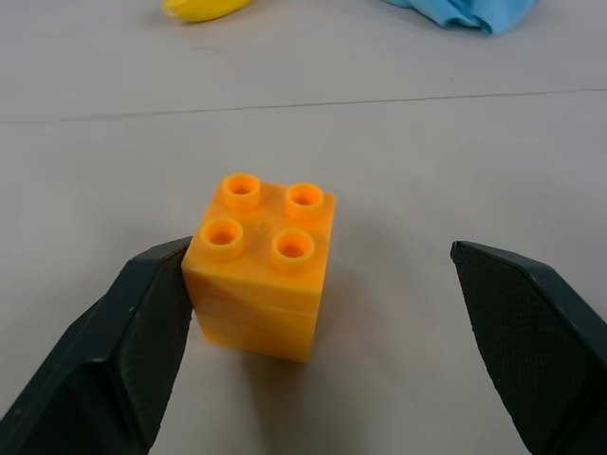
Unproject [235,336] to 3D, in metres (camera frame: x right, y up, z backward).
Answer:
(-0.019, -0.030, -0.102)

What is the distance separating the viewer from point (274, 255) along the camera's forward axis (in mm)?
83

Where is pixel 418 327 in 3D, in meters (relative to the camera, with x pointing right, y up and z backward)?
(0.034, -0.029, -0.110)

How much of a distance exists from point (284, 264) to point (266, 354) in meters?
0.039

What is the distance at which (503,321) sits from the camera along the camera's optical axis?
0.077 meters

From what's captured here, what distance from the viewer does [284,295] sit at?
84mm

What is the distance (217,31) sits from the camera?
25.9 cm

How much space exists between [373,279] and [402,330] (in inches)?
0.73

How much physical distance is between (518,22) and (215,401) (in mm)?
322

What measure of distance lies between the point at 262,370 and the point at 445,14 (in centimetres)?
28.3

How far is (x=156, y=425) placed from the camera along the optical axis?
6.9 centimetres

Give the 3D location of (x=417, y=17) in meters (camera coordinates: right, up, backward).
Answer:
(0.086, 0.159, -0.279)

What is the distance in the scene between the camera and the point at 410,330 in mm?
110

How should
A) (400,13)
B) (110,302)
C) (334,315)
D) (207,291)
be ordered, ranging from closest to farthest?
(110,302)
(207,291)
(334,315)
(400,13)

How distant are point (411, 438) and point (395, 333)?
0.028 m

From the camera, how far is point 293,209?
9.3 cm

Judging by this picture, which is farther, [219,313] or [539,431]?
[219,313]

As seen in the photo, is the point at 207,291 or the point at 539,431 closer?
the point at 539,431

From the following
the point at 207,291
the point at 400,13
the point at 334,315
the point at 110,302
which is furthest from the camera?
the point at 400,13

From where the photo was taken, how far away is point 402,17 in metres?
0.279

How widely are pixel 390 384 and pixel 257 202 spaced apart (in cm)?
6.1

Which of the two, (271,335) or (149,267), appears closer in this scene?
(149,267)

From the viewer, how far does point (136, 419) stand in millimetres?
62
